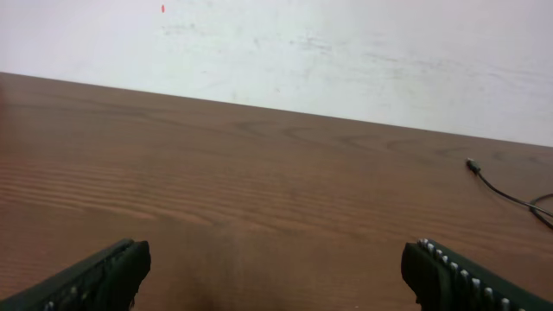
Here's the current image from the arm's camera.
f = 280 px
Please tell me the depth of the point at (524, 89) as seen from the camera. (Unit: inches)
It's about 23.2 inches away.
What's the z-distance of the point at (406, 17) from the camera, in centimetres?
That's 51.6 centimetres.
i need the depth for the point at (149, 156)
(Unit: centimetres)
39.9 centimetres from the camera.
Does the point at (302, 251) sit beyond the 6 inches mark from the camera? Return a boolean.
True
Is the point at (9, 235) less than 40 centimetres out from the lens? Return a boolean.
True
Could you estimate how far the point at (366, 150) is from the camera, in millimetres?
The camera is 508 millimetres from the point at (366, 150).
